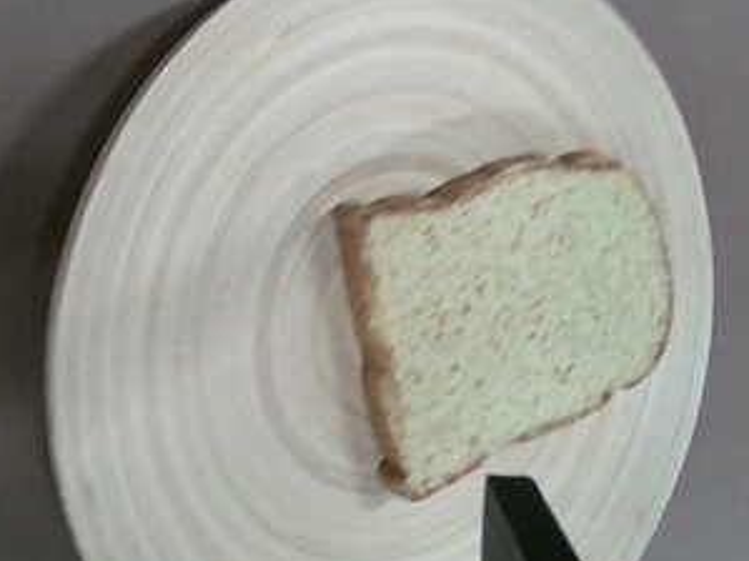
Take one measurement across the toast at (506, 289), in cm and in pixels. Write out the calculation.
True size ≈ 11.1 cm
Opposite edges: (473, 170), (546, 433)
Apparent size = √((546 − 473)² + (433 − 170)²) = 273 px
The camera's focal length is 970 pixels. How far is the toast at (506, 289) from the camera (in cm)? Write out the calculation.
Depth = focal length × true size / apparent size = 970 × 11.1 / 273 = 39.4 cm
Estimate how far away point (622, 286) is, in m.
0.400
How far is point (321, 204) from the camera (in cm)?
35.9
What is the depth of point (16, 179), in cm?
31.8
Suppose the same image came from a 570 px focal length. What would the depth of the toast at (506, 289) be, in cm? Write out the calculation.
Depth = focal length × true size / apparent size = 570 × 11.1 / 273 = 23.2 cm
